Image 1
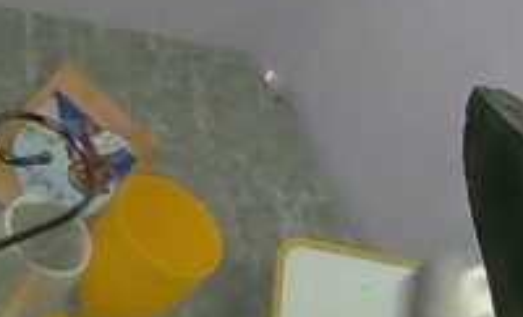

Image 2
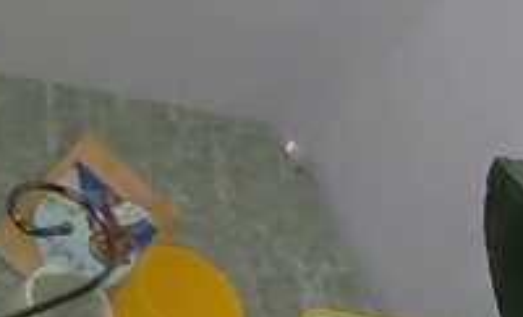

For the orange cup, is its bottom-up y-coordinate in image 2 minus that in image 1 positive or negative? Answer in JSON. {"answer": "negative"}
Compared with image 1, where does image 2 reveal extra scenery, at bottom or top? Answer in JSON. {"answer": "top"}
